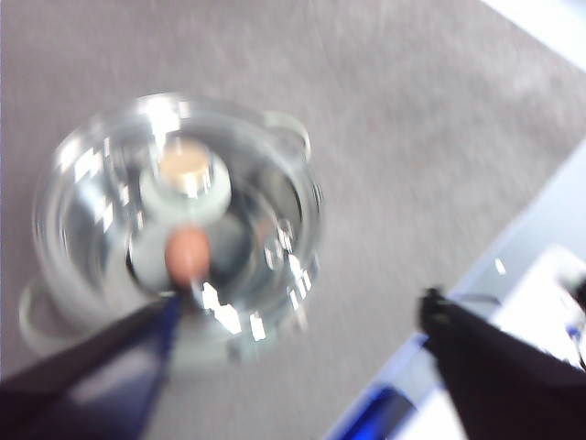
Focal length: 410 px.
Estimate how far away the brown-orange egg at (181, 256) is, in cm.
41.0
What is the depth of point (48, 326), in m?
0.42
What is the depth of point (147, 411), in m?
0.11
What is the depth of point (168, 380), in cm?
42.1
